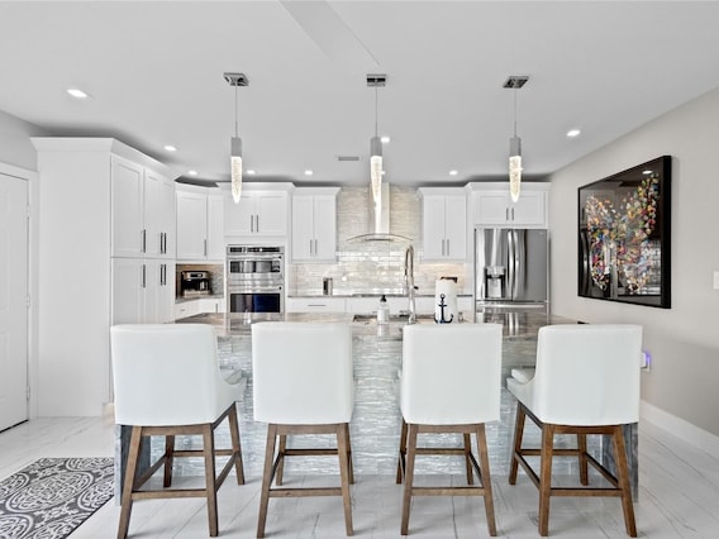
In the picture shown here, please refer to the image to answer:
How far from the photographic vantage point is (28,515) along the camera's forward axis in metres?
2.47

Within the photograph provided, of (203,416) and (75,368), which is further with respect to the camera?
(75,368)

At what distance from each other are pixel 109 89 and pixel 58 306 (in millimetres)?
1932

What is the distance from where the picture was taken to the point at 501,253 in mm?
5857

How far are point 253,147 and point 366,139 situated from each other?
1118 mm

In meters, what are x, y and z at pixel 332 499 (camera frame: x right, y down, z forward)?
(-0.15, 1.26, 2.63)

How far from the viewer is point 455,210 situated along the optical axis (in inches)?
243

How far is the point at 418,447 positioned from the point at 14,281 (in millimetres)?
3332

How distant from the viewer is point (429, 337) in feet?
7.30

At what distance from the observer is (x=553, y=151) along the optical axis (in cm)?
474

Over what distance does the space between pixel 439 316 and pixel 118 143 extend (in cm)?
310

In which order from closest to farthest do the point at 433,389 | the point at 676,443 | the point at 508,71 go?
the point at 433,389, the point at 508,71, the point at 676,443

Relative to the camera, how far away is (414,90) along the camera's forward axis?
312cm

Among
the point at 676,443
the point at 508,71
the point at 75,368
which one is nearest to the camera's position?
the point at 508,71

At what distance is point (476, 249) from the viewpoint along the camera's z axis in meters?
5.96

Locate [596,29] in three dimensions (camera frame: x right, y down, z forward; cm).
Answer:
(116, -117, 232)

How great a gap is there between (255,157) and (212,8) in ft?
9.58

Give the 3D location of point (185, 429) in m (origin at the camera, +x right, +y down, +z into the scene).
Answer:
(-0.82, 0.76, 2.30)

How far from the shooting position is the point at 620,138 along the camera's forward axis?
4245mm

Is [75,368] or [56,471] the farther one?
[75,368]

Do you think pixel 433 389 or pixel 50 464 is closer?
pixel 433 389

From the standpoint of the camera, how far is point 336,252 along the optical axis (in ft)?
20.8

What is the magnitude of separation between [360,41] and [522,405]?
2.12 m
